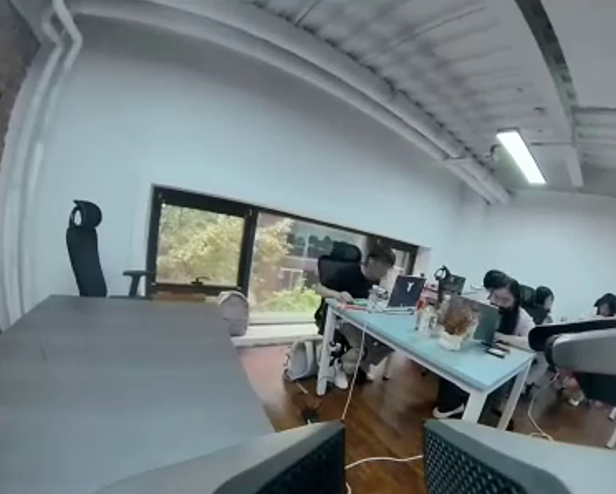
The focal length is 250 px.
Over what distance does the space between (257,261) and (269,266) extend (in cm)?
13.2

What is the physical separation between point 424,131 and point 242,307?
240.4cm

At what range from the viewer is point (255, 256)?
255.9 cm

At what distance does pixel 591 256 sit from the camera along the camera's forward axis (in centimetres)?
195.0

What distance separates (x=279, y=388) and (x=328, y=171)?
6.886 feet

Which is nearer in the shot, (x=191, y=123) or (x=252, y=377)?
(x=252, y=377)

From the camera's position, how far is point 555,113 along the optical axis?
137.2 cm

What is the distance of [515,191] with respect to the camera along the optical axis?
122.68 inches

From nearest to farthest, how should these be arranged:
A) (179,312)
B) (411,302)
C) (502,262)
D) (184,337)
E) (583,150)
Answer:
(184,337)
(179,312)
(411,302)
(583,150)
(502,262)

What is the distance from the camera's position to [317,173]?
8.512ft

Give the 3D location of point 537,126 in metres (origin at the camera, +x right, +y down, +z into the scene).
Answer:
(2.398, -1.514, 1.968)

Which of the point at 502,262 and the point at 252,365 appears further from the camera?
the point at 502,262

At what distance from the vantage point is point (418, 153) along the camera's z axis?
10.489 feet

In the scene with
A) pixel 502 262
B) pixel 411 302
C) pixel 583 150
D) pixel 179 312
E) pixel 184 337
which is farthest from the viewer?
pixel 502 262

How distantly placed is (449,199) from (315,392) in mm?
3473

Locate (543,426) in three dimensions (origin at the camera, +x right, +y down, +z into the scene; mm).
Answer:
(1832, 1427, 1073)

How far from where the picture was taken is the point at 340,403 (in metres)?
1.530

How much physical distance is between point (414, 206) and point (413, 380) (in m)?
2.338

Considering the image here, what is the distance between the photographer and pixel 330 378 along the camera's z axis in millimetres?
1756

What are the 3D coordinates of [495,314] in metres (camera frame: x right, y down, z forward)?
(0.940, 0.319, 0.989)

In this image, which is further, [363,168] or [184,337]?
[363,168]

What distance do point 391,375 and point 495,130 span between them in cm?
308.2

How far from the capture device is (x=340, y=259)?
7.281ft
